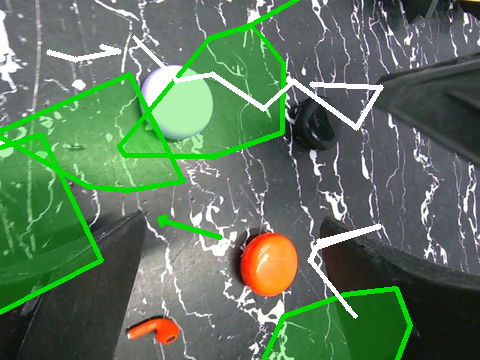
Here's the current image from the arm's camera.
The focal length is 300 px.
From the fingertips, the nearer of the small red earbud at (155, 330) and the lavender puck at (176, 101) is the lavender puck.
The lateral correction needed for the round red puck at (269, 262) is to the right.
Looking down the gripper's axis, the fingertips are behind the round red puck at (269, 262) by 16 millimetres.
